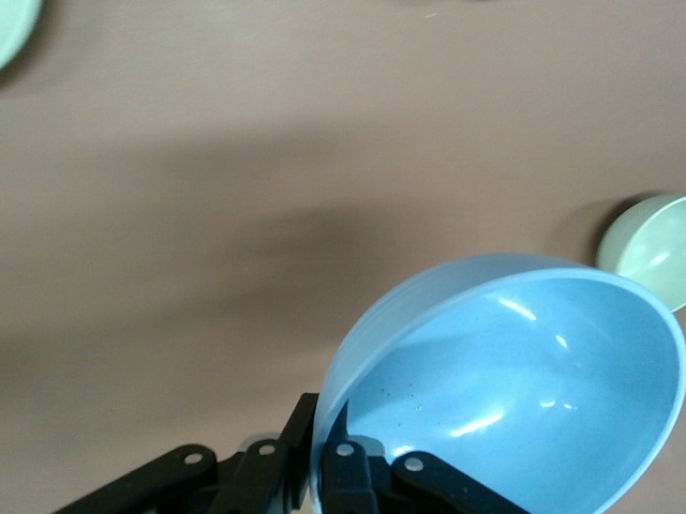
Estimate how far from the lens point x=507, y=256 is. About 13.9 centimeters.
From the camera, how far is point x=29, y=433? Maybe 38.2 centimeters.
How far are point x=406, y=439 and point x=181, y=362 from each other? The distance is about 28.1 centimeters.
Determine whether point x=406, y=439 or point x=317, y=314 is closer to the camera. Pretty sure it's point x=406, y=439.
the depth at point x=181, y=362? Somewhere near 39.1 centimeters.
From where the camera is, is point x=330, y=255 the more distant one compared to point x=225, y=81? Yep
